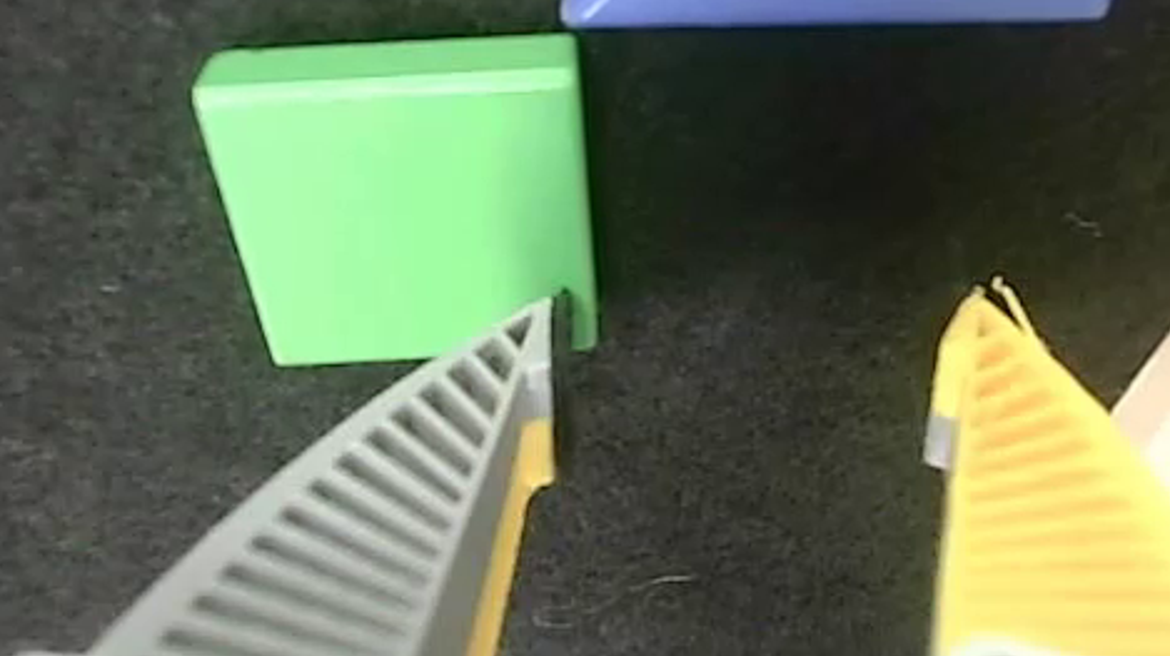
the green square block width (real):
1.4 inches
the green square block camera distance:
4.3 inches
